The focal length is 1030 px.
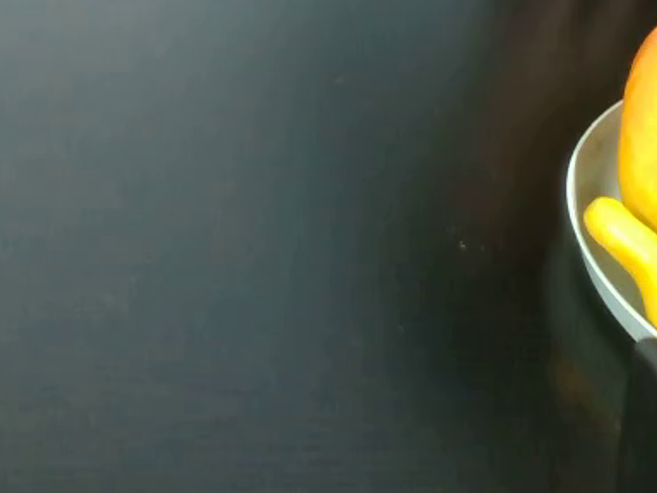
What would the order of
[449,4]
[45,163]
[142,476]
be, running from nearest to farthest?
[142,476] → [45,163] → [449,4]

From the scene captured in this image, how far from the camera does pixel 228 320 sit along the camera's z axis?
333 mm

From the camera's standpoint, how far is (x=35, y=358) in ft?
1.052

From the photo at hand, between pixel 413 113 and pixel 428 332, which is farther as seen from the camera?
pixel 413 113

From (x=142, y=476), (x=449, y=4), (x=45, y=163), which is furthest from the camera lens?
(x=449, y=4)

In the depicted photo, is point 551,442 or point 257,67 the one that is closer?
point 551,442

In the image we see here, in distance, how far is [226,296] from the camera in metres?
0.341

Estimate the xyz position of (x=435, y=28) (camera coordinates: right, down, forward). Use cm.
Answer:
(4.8, -9.9, 46.6)

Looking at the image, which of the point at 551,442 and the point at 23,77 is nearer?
the point at 551,442

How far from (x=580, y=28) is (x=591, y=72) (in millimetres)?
36

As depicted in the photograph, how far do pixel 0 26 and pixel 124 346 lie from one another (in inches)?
8.08

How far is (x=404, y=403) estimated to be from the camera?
12.22 inches

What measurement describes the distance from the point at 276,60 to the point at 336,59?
0.026 m

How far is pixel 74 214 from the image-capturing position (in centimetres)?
36.9

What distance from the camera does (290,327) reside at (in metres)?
0.331

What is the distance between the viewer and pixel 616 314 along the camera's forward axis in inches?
12.94

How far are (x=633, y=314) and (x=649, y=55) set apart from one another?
0.104 meters

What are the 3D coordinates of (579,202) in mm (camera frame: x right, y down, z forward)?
(87, -15, 364)

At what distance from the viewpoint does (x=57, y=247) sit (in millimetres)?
357

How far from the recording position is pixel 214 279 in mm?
347

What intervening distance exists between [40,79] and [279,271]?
0.502ft

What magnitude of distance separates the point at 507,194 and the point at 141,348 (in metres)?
0.146

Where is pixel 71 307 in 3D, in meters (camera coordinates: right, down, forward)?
(-0.083, 0.020, 0.337)
